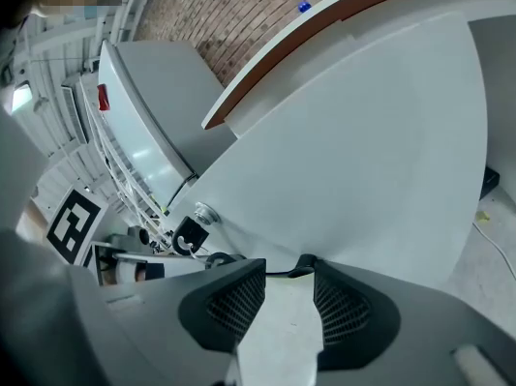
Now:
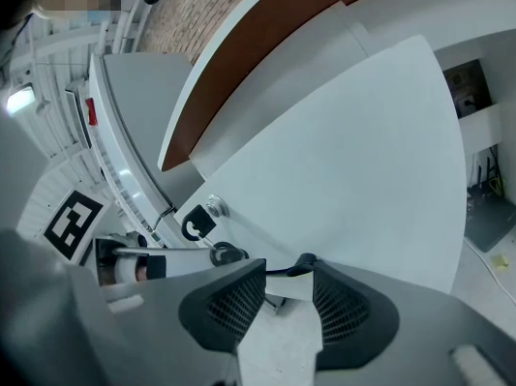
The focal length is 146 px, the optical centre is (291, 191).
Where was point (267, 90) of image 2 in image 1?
[295, 70]
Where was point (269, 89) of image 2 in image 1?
[297, 69]
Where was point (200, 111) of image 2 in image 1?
[250, 81]
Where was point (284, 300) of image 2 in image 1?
hidden
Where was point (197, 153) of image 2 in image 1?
[233, 115]
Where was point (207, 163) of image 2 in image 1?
[242, 123]
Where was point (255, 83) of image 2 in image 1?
[287, 65]
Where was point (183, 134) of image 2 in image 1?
[233, 97]
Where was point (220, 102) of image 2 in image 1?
[261, 76]
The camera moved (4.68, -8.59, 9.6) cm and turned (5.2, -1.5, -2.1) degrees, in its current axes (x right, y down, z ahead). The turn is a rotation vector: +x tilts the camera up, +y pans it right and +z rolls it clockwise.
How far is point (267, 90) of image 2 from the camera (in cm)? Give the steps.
Match in image 1: (295, 70)
Lens distortion: too large to triangulate
Depth ≈ 13.8 cm
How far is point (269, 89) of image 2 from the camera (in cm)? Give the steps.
Match in image 1: (297, 69)
Lens distortion: too large to triangulate
Depth ≈ 13.7 cm
